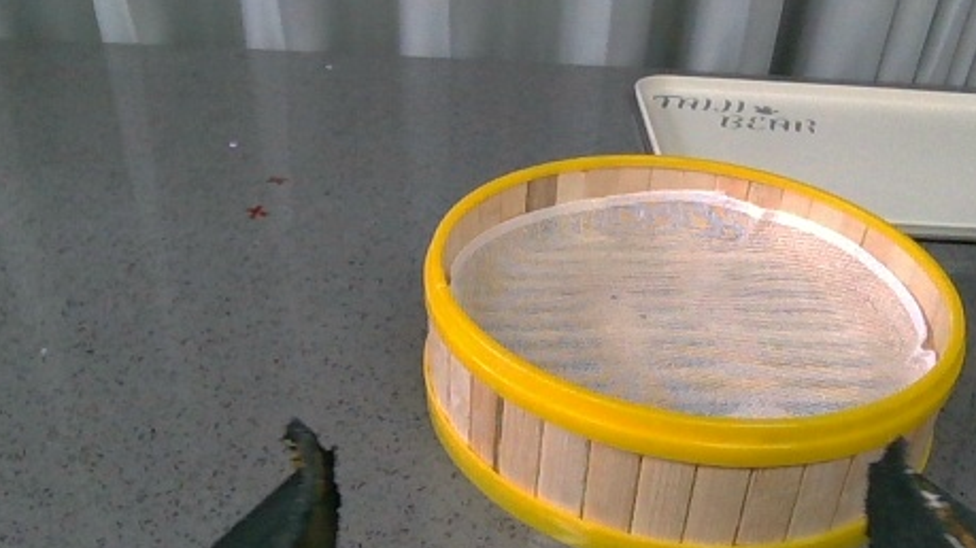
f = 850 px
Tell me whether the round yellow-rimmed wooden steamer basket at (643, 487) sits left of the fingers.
no

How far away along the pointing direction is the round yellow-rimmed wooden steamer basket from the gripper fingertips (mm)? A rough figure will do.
136 mm

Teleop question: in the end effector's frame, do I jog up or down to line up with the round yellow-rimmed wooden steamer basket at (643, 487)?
down

